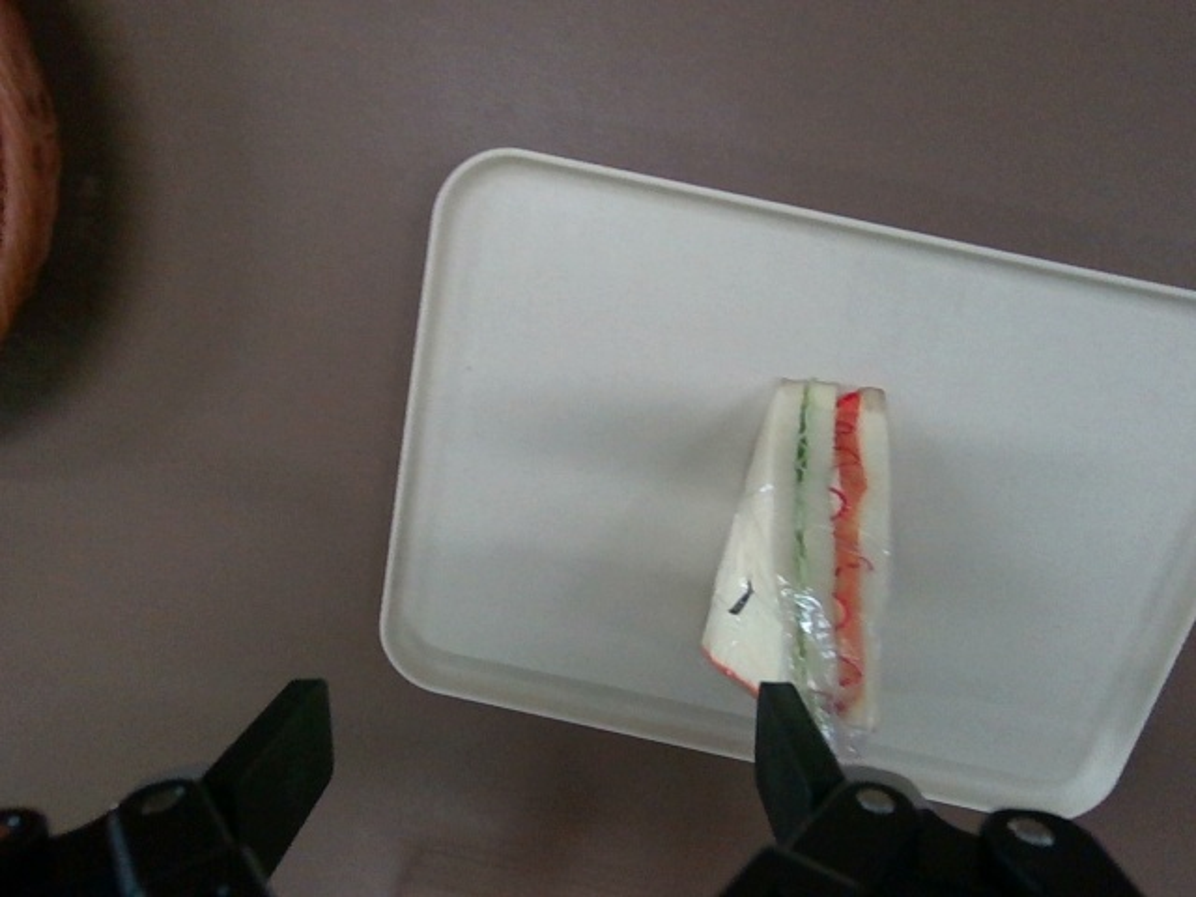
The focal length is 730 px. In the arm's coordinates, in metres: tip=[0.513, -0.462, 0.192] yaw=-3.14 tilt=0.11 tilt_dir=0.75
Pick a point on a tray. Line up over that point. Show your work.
Tray: pixel (617, 318)
Going straight down, the gripper lands at: (606, 475)
Gap right in the image ≈ 0.005 m
Gap up in the image ≈ 0.073 m
Image right, in the arm's axes = (cos(yaw), sin(yaw)) = (cos(-3.14), sin(-3.14)) = (-1.000, -0.002)
Image up, in the arm's axes = (-sin(yaw), cos(yaw)) = (0.002, -1.000)
Move = gap right · image right + gap up · image up = 0.005 · (-1.000, -0.002) + 0.073 · (0.002, -1.000) = (-0.005, -0.073) m
New position = tip + move = (0.513, -0.462) + (-0.005, -0.073) = (0.508, -0.535) m
Distance to move = √((-0.005)² + (-0.073)²) = 0.073 m
Already lined up (within 0.02 m)? 0.073 ≥ 0.02, so no
